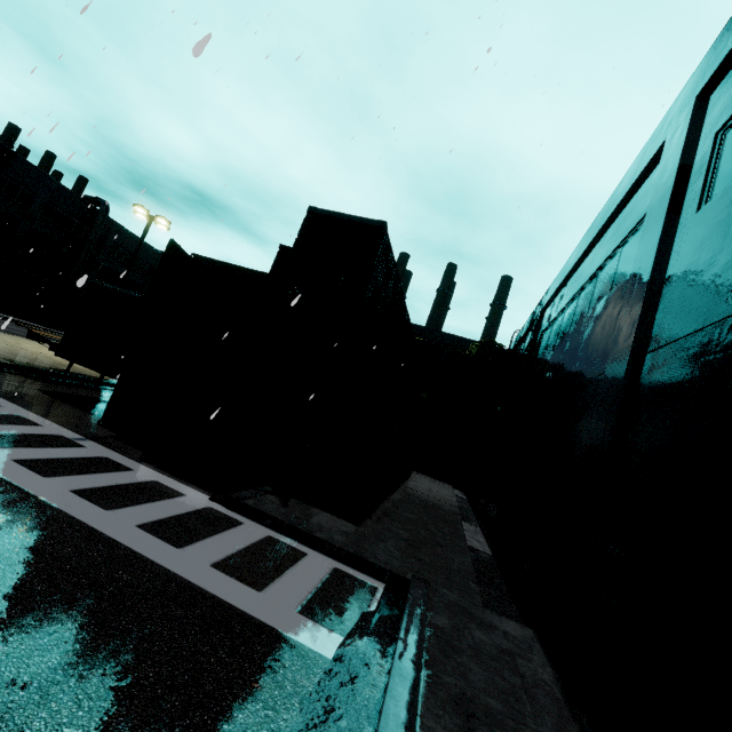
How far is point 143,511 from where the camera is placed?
20.1 feet

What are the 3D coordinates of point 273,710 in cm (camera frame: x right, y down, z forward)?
(-82, 307, 326)

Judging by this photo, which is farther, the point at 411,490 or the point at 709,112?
the point at 411,490

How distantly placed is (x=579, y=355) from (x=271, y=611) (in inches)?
356

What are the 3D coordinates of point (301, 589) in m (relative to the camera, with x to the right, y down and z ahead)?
(-0.96, 3.33, 5.45)

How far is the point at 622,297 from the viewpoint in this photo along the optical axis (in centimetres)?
777

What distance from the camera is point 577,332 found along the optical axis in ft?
34.5

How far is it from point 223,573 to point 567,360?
32.7ft

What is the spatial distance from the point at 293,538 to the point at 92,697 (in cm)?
449

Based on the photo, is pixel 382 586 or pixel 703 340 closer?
pixel 703 340

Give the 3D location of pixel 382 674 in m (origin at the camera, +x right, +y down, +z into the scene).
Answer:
(0.18, 3.42, 4.06)

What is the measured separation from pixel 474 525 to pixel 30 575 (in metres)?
14.2

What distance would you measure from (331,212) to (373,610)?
32.8 ft

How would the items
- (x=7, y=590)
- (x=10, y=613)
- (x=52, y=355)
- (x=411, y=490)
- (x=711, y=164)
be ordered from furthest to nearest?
(x=52, y=355) > (x=411, y=490) > (x=711, y=164) > (x=7, y=590) > (x=10, y=613)

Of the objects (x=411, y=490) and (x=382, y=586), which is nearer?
(x=382, y=586)

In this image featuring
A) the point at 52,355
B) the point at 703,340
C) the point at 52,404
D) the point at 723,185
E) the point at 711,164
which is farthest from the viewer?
the point at 52,355

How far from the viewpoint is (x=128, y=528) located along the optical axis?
5418mm

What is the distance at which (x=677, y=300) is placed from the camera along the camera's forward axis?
5.48 meters

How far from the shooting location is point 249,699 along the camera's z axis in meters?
3.29

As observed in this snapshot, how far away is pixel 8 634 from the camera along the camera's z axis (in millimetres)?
3082

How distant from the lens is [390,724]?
3180 mm

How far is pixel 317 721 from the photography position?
324cm

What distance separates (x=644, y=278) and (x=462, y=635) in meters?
6.51
